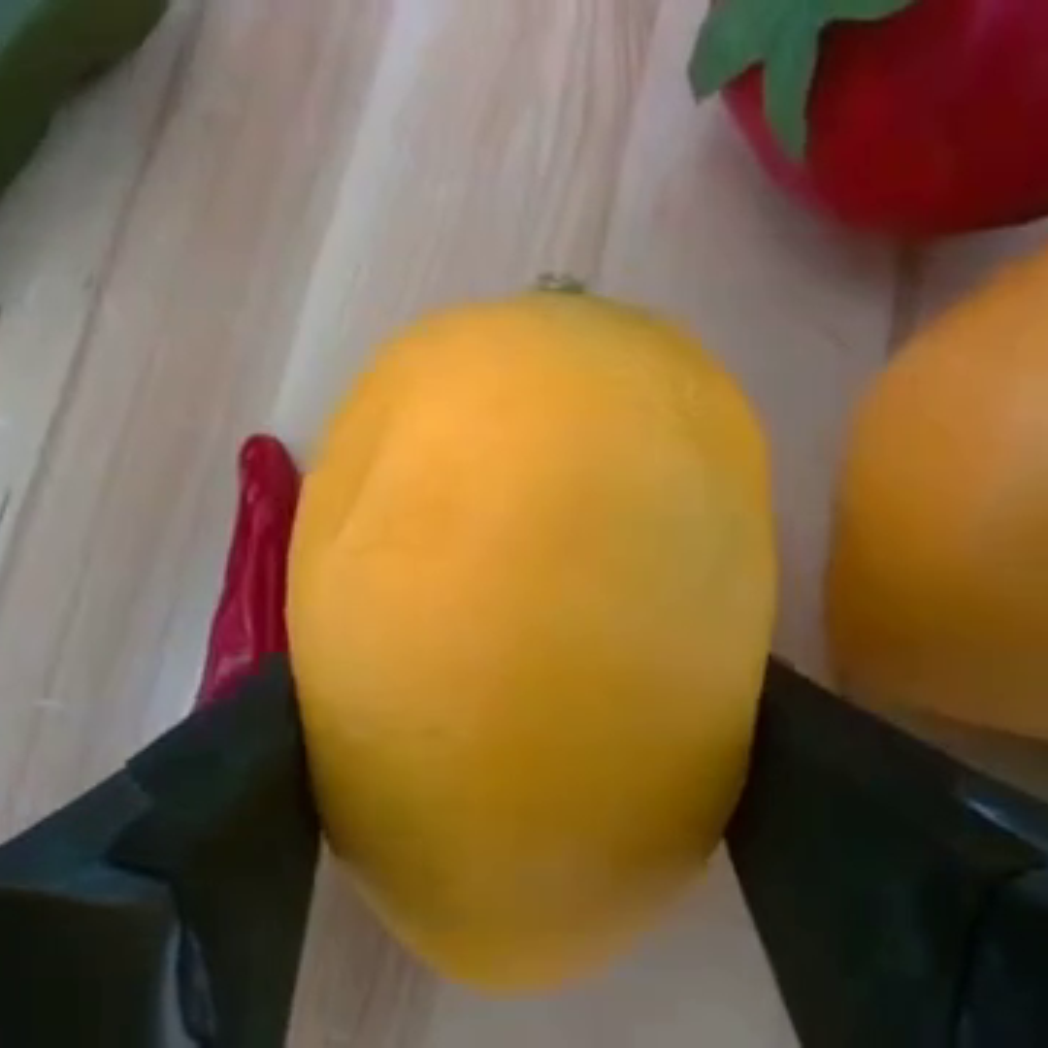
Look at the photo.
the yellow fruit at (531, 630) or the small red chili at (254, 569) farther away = small red chili
